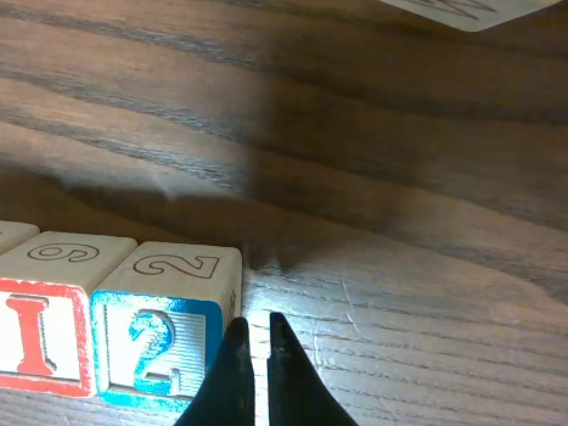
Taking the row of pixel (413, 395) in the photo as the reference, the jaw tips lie above it.
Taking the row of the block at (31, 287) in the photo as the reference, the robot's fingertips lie below it.
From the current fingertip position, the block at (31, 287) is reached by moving 4.8 cm left, 1.8 cm up and 0.0 cm forward.
